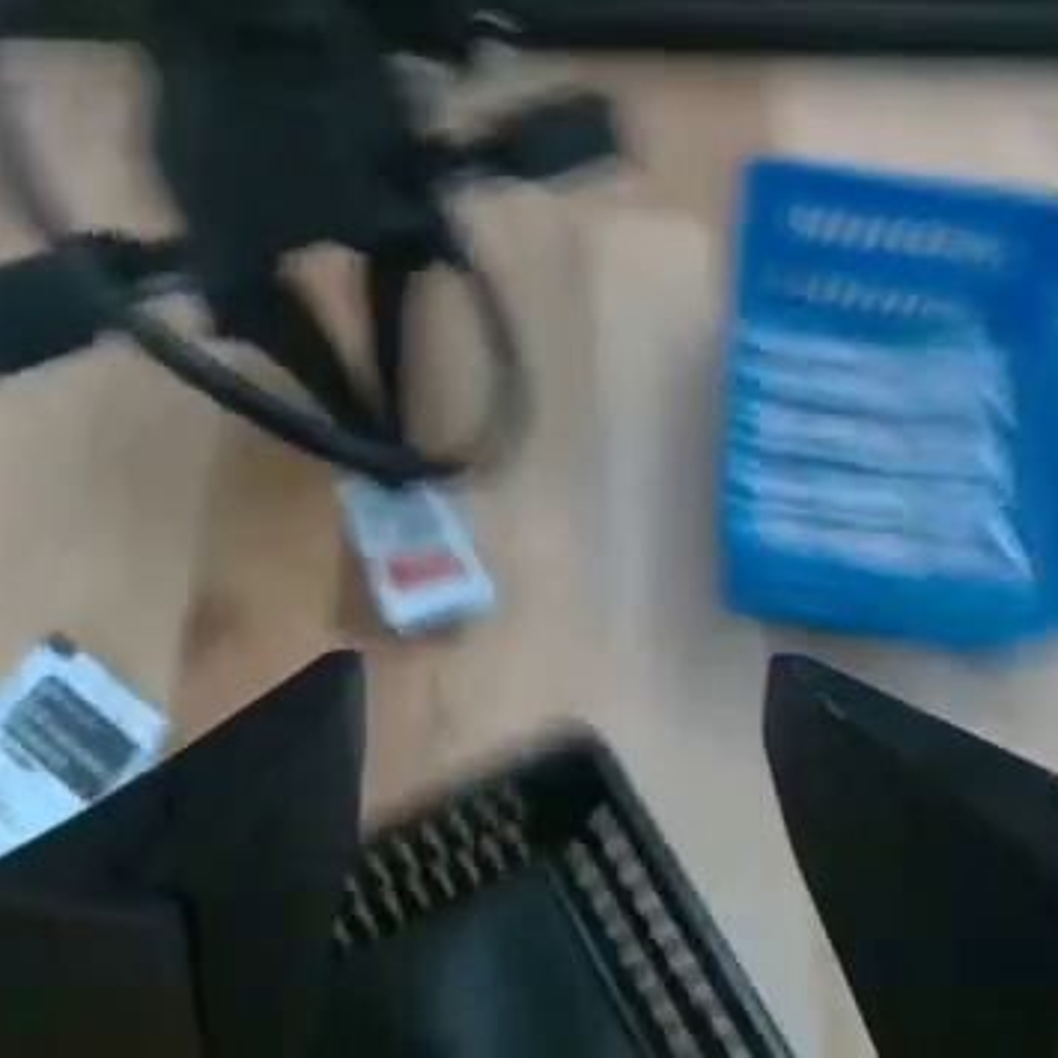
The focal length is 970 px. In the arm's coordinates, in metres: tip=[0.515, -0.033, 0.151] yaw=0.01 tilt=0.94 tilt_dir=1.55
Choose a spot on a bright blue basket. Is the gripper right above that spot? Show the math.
Bright blue basket: at (940, 511)
Where the gripper would land: (490, 946)
Gap right in the picture ≈ 0.143 m
Gap up in the picture ≈ 0.129 m
Picture right, in the arm's axes = (cos(yaw), sin(yaw)) = (cos(0.01), sin(0.01)) = (1.000, 0.010)
Picture up, in the arm's axes = (-sin(yaw), cos(yaw)) = (-0.010, 1.000)
Move = gap right * picture right + gap up * picture up = 0.143 * (1.000, 0.010) + 0.129 * (-0.010, 1.000) = (0.142, 0.130) m
Goal = tip + move = (0.515, -0.033) + (0.142, 0.130) = (0.657, 0.097) m
Length of the move = sqrt(0.142^2 + 0.130^2) = 0.193 m
Lined up (within 0.02 m)? 0.193 >= 0.02, so no
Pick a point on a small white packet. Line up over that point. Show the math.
Small white packet: at (61, 734)
Where the gripper would land: (490, 946)
Gap right in the picture ≈ -0.119 m
Gap up in the picture ≈ 0.053 m
Picture right, in the arm's axes = (cos(yaw), sin(yaw)) = (cos(0.01), sin(0.01)) = (1.000, 0.010)
Picture up, in the arm's axes = (-sin(yaw), cos(yaw)) = (-0.010, 1.000)
Move = gap right * picture right + gap up * picture up = -0.119 * (1.000, 0.010) + 0.053 * (-0.010, 1.000) = (-0.120, 0.052) m
Goal = tip + move = (0.515, -0.033) + (-0.120, 0.052) = (0.395, 0.019) m
Length of the move = sqrt((-0.120)^2 + 0.052^2) = 0.131 m
Lined up to begin with (within 0.02 m)? 0.131 >= 0.02, so no
